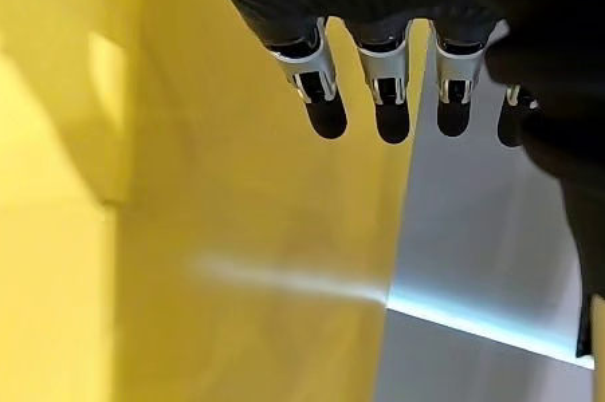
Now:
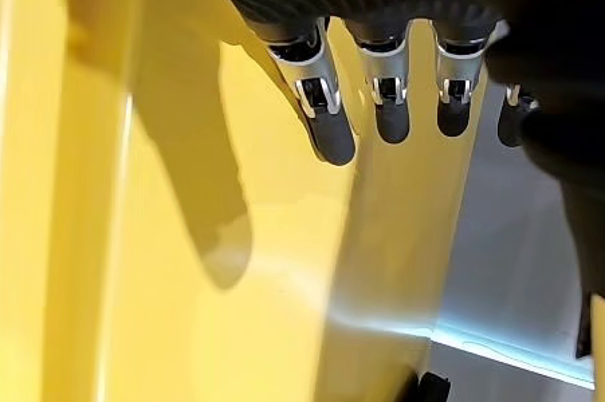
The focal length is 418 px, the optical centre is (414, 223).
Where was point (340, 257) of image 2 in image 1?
[119, 198]
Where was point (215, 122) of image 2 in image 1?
out of view
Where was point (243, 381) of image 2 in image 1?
out of view
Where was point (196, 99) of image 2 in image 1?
out of view
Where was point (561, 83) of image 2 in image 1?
on the gripper
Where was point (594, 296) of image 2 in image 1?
on the gripper
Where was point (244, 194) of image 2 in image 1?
out of view
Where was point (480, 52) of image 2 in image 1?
on the gripper
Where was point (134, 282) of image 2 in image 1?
out of view
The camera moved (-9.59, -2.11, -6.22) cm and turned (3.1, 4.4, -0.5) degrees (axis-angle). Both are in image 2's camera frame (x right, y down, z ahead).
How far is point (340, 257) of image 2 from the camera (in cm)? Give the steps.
In image 1: (119, 198)
Lens distortion: small
Corrected for the turn = (119, 198) rotated by (-3.1, -4.4, 0.5) degrees = (69, 217)
Shift in x = 69 - 340 = -271 px
Pixels from centre = 69 - 414 = -345 px
Depth = (focal length × move right - pixels from centre × move ahead) / shift = (418 × (-9.59) - (-345) × (-6.22)) / (-271) = (-4008.62 - 2145.9) / (-271) = -6154.52 / (-271) = 22.7 cm
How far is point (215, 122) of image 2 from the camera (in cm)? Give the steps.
In image 1: out of view, so can't triangulate
Estimated depth ≈ 12.7 cm
